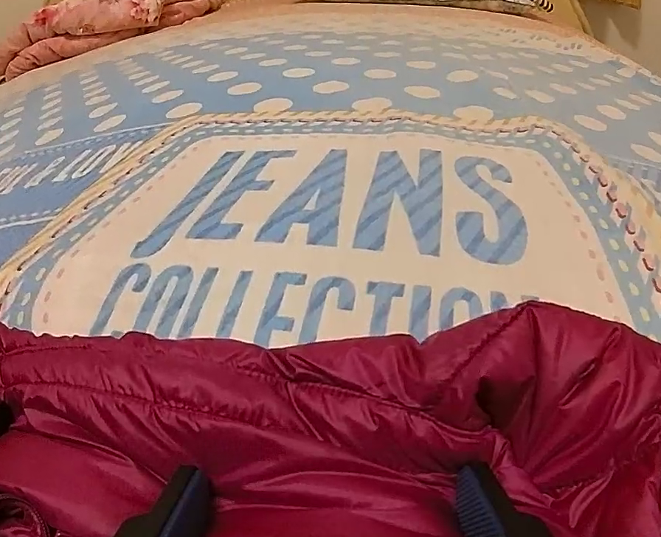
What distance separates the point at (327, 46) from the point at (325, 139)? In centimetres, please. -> I'd say 30.7 cm.
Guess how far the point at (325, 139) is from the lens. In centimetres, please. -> 27.9 cm from the camera.
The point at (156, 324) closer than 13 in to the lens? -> Yes.
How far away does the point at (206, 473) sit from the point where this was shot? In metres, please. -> It's about 0.107 m away.
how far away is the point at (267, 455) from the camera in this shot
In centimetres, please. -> Roughly 10.8 cm from the viewpoint.
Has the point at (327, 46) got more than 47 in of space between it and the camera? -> No.
